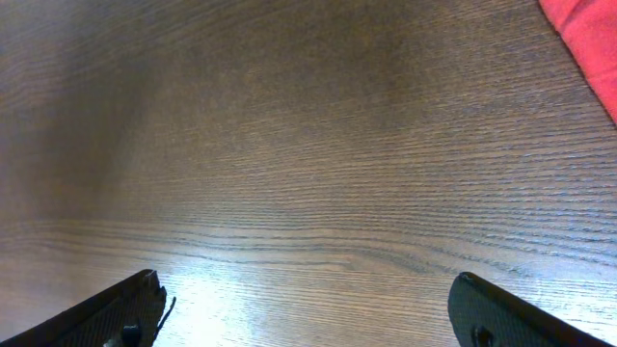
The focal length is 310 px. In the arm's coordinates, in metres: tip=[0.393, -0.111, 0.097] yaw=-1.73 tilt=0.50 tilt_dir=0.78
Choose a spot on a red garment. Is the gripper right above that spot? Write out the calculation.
Red garment: pixel (583, 18)
Where the gripper would land: (376, 207)
Offset right in the image ~ 0.087 m
Offset up in the image ~ 0.096 m
Image right, in the arm's axes = (cos(yaw), sin(yaw)) = (cos(-1.73), sin(-1.73)) = (-0.159, -0.987)
Image up, in the arm's axes = (-sin(yaw), cos(yaw)) = (0.987, -0.159)
Move = offset right * image right + offset up * image up = 0.087 * (-0.159, -0.987) + 0.096 * (0.987, -0.159) = (0.081, -0.101) m
Goal = tip + move = (0.393, -0.111) + (0.081, -0.101) = (0.474, -0.212) m
Length of the move = sqrt(0.081**2 + (-0.101)**2) = 0.129 m
Lined up (within 0.02 m)? 0.129 >= 0.02, so no
